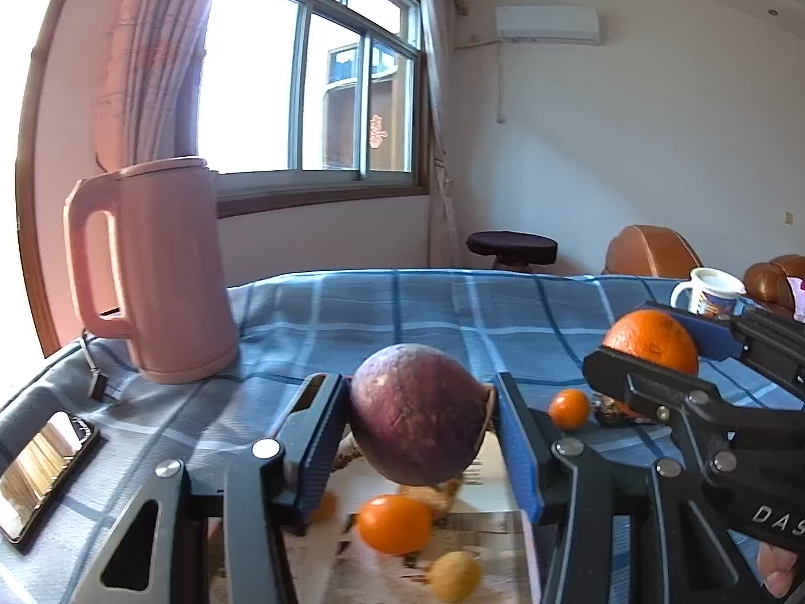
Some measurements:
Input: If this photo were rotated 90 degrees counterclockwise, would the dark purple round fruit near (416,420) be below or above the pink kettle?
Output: Above
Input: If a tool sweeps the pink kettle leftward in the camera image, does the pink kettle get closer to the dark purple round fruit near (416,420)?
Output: No
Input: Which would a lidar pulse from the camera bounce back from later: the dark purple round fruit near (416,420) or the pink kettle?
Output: The pink kettle
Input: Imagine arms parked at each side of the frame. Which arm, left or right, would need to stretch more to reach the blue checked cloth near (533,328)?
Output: Left
